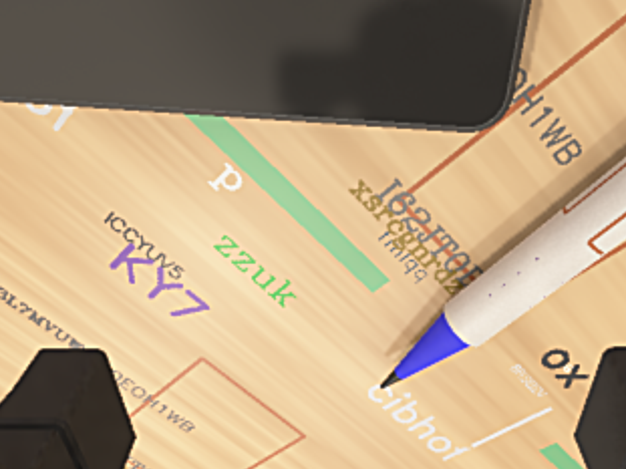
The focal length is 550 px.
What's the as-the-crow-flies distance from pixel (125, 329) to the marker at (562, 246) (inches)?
about 5.9 in
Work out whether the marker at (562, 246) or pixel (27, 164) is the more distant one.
pixel (27, 164)
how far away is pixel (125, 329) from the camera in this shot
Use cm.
about 20.2 cm
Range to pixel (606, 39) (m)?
about 0.128 m
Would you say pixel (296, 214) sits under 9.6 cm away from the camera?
no
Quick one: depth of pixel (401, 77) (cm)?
about 13.4 cm
